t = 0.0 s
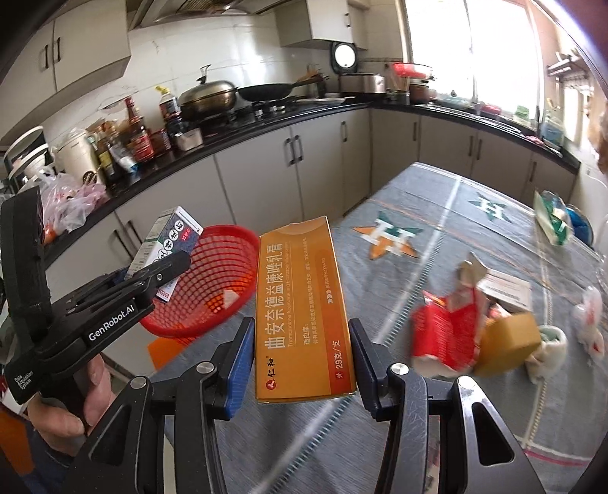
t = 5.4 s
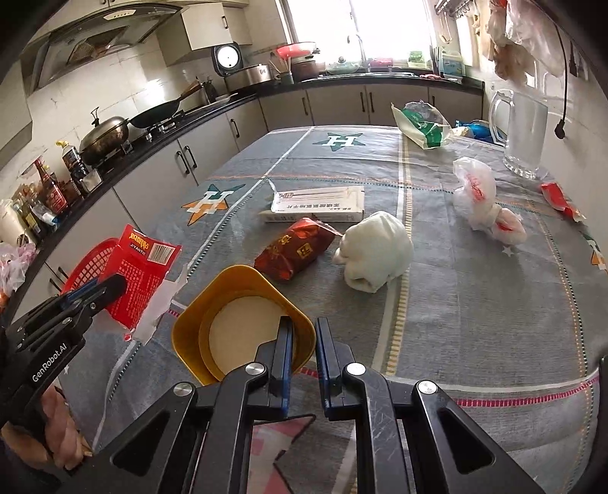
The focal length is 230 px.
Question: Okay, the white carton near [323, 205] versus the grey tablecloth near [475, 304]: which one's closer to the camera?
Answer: Should be the grey tablecloth.

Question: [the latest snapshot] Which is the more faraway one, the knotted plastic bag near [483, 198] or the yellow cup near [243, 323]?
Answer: The knotted plastic bag is farther.

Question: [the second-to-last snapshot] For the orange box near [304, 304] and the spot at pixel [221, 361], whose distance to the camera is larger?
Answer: The orange box near [304, 304], I'd say.

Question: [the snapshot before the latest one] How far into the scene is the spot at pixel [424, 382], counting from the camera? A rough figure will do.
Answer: About 66 millimetres from the camera.

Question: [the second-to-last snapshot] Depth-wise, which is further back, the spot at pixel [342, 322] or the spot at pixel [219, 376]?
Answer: That's the spot at pixel [342, 322].

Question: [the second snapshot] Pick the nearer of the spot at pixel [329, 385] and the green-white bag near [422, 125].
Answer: That would be the spot at pixel [329, 385].

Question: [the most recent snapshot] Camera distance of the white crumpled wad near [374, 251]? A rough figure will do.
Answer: Maybe 143 millimetres.

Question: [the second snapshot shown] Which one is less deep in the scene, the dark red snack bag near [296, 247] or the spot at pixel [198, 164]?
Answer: Should be the dark red snack bag near [296, 247].

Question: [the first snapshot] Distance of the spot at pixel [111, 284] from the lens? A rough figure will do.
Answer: 156 millimetres from the camera.

